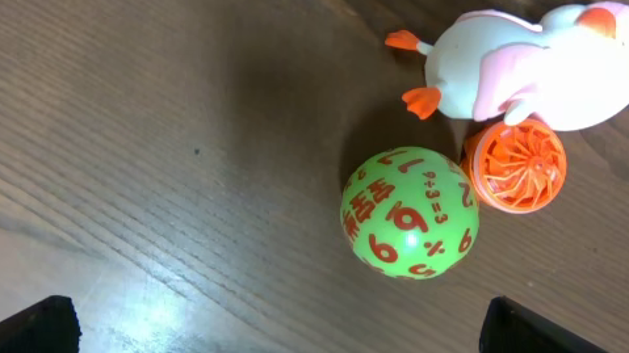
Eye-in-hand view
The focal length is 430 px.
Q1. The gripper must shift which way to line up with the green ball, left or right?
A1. right

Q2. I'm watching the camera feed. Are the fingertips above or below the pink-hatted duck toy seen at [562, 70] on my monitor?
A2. below

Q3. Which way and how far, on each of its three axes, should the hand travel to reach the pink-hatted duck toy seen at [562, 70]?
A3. right: 0.143 m, up: 0.025 m, forward: 0.136 m

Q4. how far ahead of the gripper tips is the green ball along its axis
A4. 0.090 m

